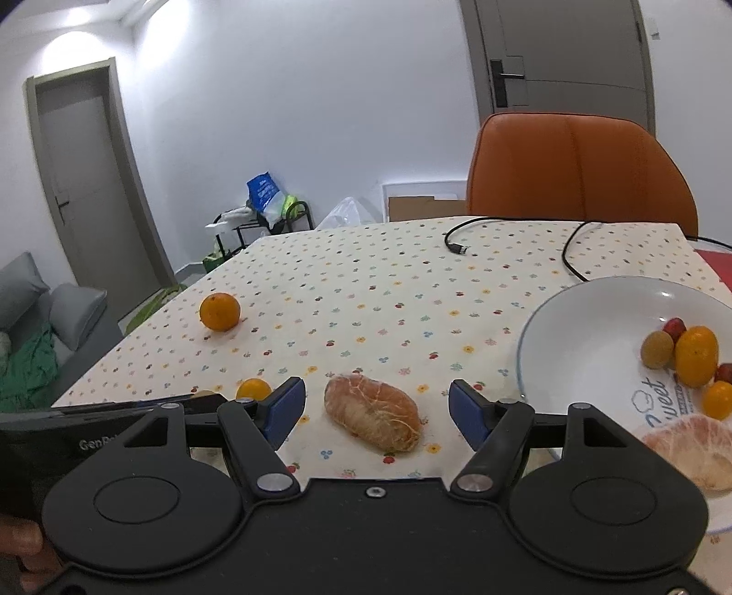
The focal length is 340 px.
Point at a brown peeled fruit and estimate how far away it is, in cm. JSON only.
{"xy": [369, 408], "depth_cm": 19.2}
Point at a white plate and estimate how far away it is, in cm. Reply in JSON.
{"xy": [580, 343], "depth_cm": 20.0}
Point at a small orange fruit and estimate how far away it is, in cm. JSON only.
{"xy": [219, 311], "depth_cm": 31.4}
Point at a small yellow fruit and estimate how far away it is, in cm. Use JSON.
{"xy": [255, 389], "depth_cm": 21.8}
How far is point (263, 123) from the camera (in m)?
1.706
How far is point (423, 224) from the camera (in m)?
0.482
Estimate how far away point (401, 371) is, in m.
0.236
